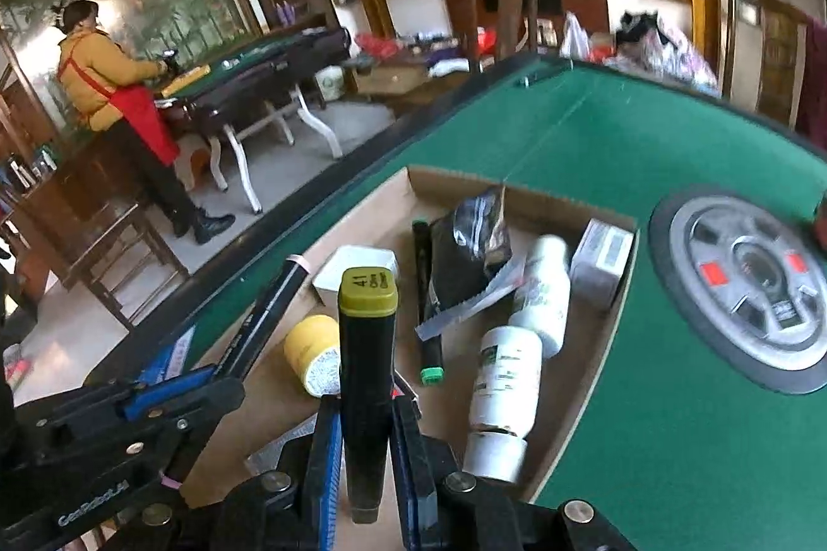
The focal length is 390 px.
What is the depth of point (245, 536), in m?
0.06
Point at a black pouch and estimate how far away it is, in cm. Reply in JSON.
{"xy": [470, 248], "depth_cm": 21.3}
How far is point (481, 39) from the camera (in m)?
1.70
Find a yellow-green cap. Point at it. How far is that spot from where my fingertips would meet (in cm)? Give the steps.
Where the fingertips would meet: at (363, 413), depth ≈ 12.9 cm
Yellow-green cap: at (368, 294), depth ≈ 8.9 cm
Forward = object depth - fingertip depth = 8.9 - 12.9 = -4.0 cm
Right of the fingertips ≈ 0.1 cm
Down from the fingertips ≈ -3.9 cm
Distance = √(forward² + right² + down²) = √((-4.0)² + 0.1² + (-3.9)²) = 5.6 cm
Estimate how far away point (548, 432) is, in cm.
16.7
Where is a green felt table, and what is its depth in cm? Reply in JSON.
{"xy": [650, 501], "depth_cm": 13.1}
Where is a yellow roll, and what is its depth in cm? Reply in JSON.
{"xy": [312, 353], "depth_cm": 19.8}
